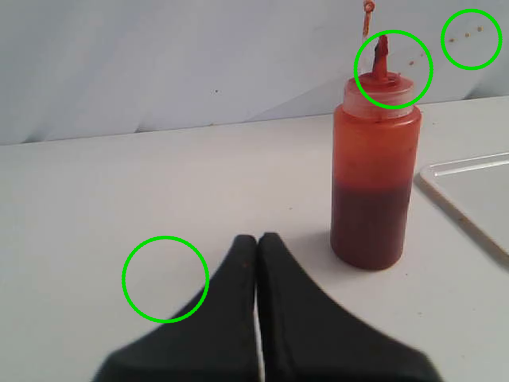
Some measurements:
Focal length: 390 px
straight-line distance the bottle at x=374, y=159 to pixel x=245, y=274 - 242 mm
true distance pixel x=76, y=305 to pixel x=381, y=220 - 284 mm
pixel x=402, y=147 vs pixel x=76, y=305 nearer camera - Pixel x=402, y=147
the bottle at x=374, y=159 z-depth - 314 mm
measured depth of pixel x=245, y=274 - 96 mm
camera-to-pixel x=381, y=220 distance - 344 mm
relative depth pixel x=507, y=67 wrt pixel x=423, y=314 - 392 mm
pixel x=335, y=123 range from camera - 325 mm
